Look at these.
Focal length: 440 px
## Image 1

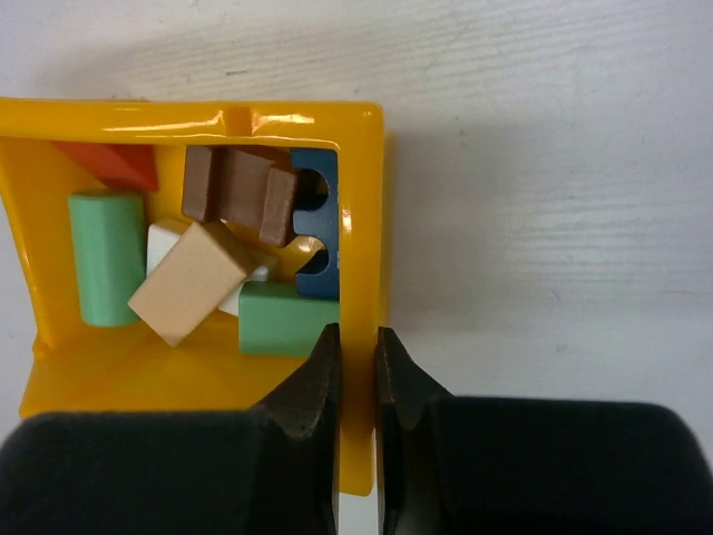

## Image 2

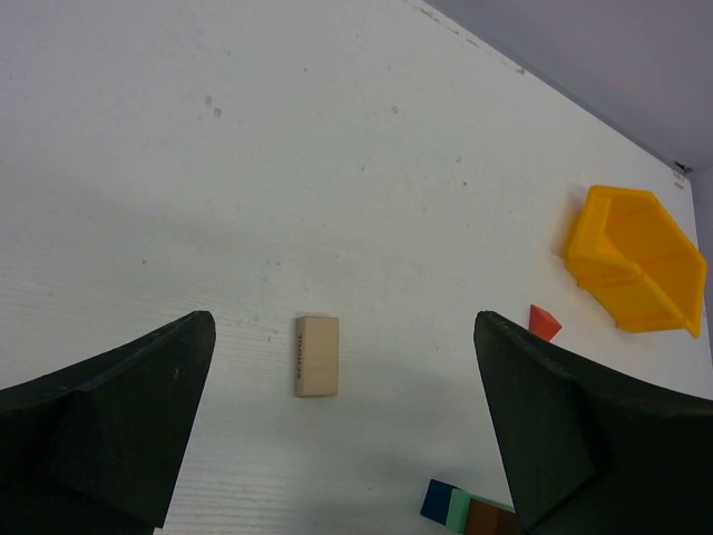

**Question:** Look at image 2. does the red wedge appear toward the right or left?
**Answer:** right

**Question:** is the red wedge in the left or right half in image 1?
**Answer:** left

